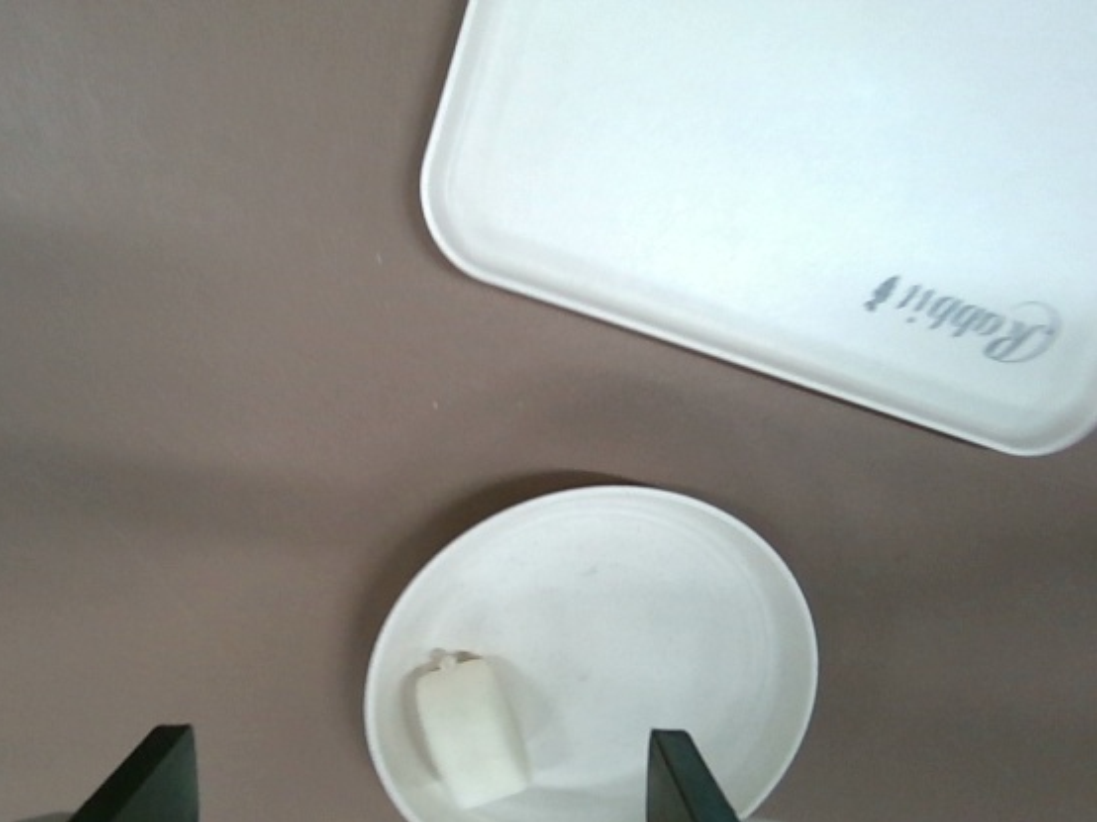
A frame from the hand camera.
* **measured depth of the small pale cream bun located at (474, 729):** 31 cm
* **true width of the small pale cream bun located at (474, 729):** 4 cm
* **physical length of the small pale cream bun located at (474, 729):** 6 cm
